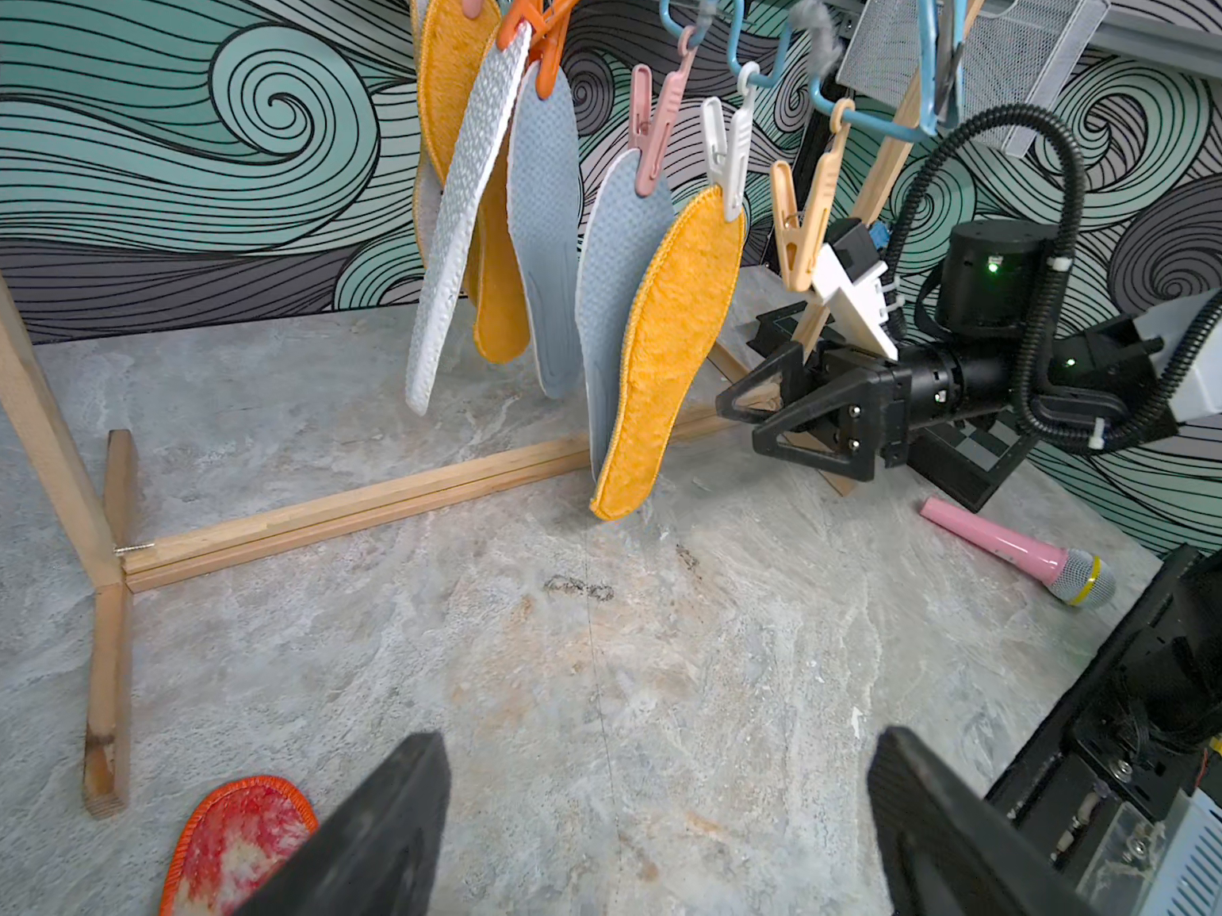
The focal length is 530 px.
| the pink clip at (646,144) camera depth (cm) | 30.8 |
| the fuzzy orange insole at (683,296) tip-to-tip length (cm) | 21.5 |
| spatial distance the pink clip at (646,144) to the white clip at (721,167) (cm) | 4.5 |
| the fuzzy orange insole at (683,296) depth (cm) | 33.2 |
